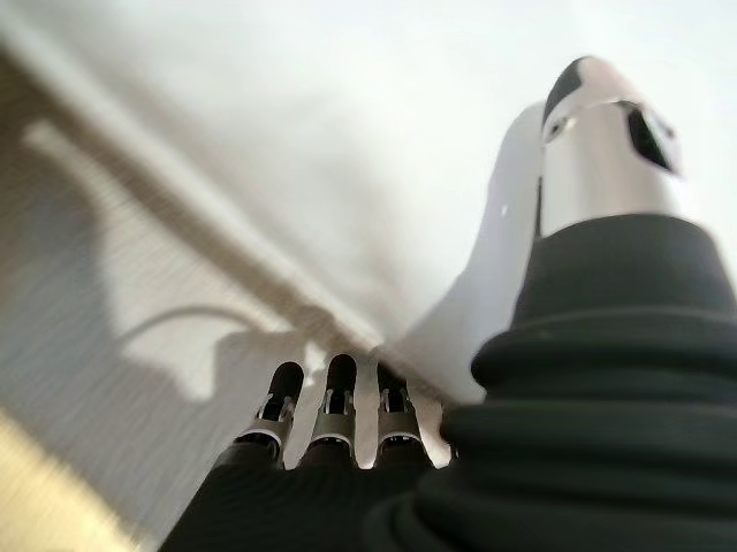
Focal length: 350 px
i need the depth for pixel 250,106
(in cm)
12.2
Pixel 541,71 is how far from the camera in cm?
12.4
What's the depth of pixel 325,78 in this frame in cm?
12.0
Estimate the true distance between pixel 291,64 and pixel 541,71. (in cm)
8.7
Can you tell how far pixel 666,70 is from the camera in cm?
12.7
